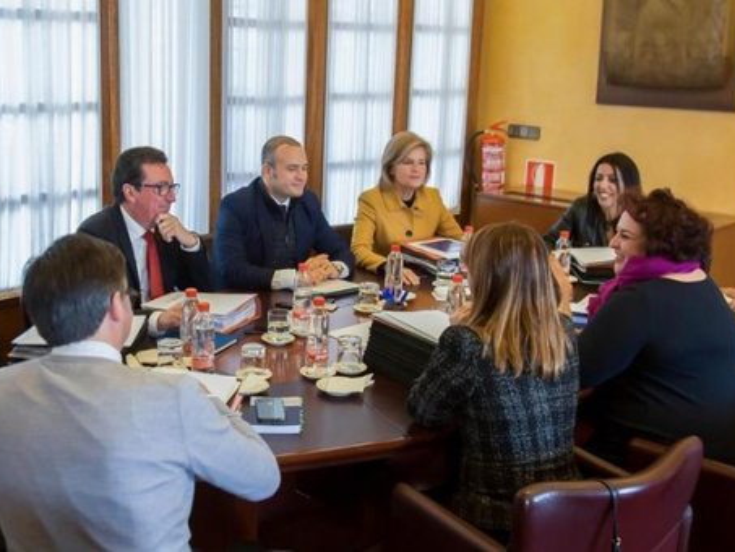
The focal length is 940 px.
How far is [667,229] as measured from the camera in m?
2.35

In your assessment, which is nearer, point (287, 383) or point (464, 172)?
point (287, 383)

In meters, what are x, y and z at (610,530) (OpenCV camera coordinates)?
(0.44, 0.46, 1.70)

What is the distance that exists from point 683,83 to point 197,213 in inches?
104

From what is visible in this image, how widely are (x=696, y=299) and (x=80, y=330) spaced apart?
1.52 m

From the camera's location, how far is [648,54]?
16.7ft

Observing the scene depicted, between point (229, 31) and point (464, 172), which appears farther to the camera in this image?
point (464, 172)

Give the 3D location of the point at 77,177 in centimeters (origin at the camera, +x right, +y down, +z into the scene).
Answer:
(-121, -41, 389)

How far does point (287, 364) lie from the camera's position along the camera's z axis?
7.90 ft

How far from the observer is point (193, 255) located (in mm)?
3171

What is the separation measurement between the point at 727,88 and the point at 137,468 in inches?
169

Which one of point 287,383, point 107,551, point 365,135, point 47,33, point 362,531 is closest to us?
point 107,551

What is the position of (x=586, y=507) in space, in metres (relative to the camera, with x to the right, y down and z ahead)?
(0.38, 0.40, 1.65)

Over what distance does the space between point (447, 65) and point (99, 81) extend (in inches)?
95.2

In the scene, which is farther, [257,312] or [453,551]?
[257,312]

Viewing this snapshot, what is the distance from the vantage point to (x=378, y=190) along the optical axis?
398 cm

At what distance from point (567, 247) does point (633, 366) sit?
1.30 meters

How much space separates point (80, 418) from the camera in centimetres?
140

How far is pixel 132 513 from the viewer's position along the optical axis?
1429 millimetres

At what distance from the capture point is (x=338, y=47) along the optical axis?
16.3 feet

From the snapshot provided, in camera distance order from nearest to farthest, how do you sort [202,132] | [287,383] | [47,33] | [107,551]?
[107,551], [287,383], [47,33], [202,132]

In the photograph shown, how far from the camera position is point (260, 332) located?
8.84 feet

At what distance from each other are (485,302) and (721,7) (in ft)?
11.4
